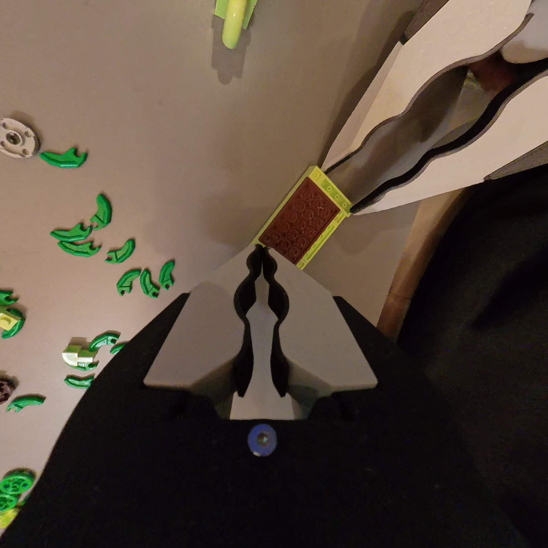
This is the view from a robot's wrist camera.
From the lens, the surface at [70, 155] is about 11.8 cm away.
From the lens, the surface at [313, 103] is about 14.5 cm away.
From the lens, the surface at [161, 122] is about 12.7 cm away.
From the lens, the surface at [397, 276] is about 25.8 cm away.
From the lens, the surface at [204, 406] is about 5.8 cm away.
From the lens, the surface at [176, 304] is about 9.0 cm away.
